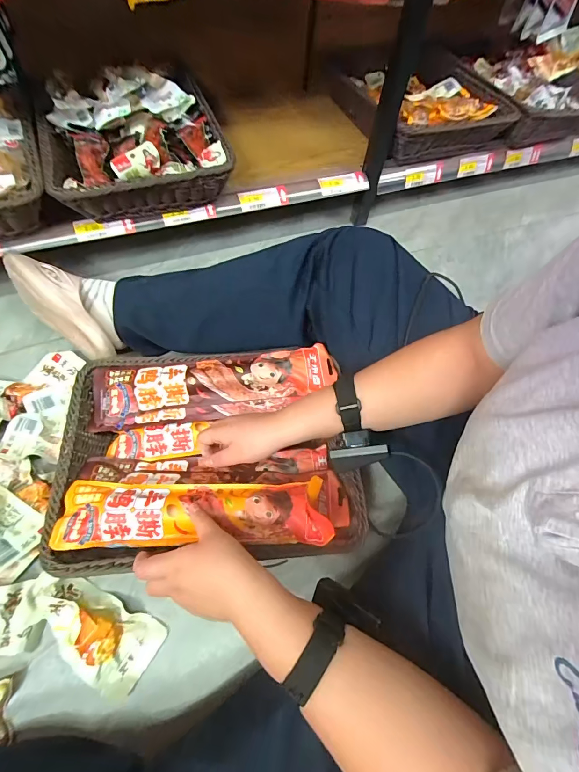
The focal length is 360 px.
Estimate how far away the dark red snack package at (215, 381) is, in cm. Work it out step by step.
Edges: (93, 399), (337, 373)
Physical span ≈ 37.0 cm
Span in the image = sqrt((337 - 93)^2 + (399 - 373)^2) = 245 px
Depth = focal length * physical span / span in the image = 360 * 37.0 / 245 = 54.4 cm
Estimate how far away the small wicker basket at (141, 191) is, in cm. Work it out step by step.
Edges: (38, 147), (232, 148)
Physical span ≈ 34.1 cm
Span in the image = sqrt((232 - 38)^2 + (148 - 147)^2) = 194 px
Depth = focal length * physical span / span in the image = 360 * 34.1 / 194 = 63.3 cm
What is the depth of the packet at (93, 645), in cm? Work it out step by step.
Edges: (36, 594), (147, 667)
Physical span ≈ 16.2 cm
Span in the image = sqrt((147 - 36)^2 + (667 - 594)^2) = 133 px
Depth = focal length * physical span / span in the image = 360 * 16.2 / 133 = 43.8 cm
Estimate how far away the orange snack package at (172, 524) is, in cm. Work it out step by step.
Edges: (51, 533), (334, 526)
Physical span ≈ 33.8 cm
Span in the image = sqrt((334 - 51)^2 + (533 - 526)^2) = 283 px
Depth = focal length * physical span / span in the image = 360 * 33.8 / 283 = 43.0 cm
